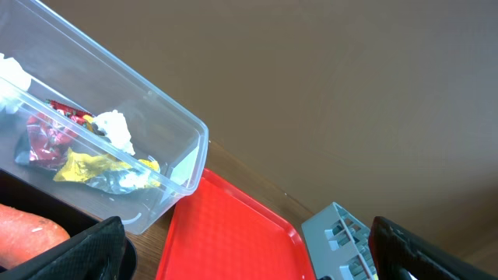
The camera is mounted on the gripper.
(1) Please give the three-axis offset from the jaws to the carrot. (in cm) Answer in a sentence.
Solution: The move is 16.3 centimeters to the left, 7.5 centimeters down and 6.7 centimeters forward.
